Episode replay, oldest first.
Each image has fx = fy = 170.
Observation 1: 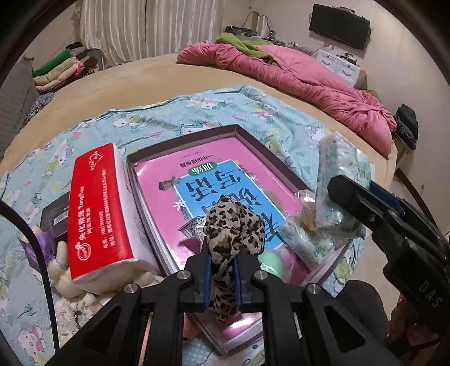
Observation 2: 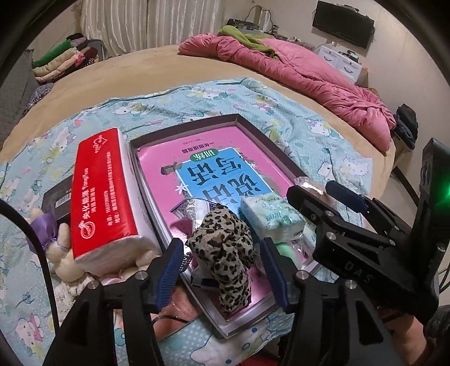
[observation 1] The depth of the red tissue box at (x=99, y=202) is 5.3 in.
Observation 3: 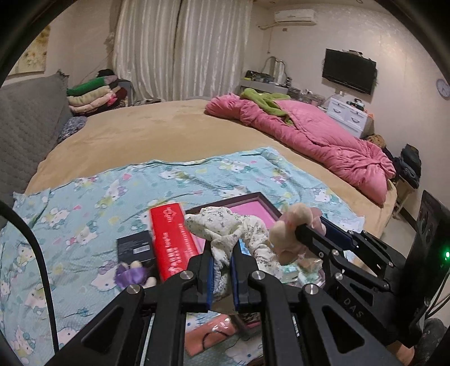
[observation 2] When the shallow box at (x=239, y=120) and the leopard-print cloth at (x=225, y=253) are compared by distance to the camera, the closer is the leopard-print cloth.
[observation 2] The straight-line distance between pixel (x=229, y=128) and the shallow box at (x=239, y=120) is 1.1 in.
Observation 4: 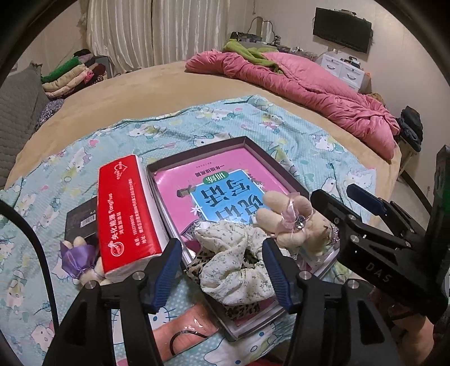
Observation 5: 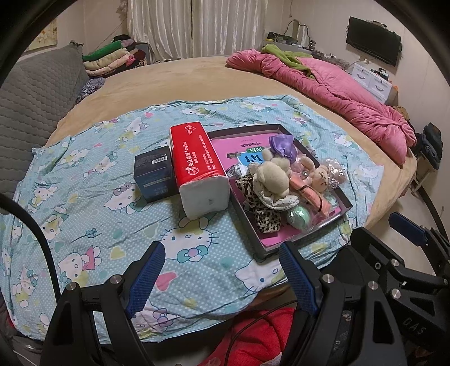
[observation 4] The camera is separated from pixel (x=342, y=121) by 20.9 in.
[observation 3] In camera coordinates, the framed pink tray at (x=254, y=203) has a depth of 19.0 in.
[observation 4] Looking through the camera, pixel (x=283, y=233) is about 7.2 in away.
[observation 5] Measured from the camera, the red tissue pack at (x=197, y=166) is 10.0 in away.
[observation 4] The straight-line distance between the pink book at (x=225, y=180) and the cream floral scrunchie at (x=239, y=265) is 7.6 in.
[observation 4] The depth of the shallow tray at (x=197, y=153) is 13.2 in.
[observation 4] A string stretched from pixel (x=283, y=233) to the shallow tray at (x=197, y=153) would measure 9.1 in.
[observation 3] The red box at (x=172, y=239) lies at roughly 11.0 in from the camera.
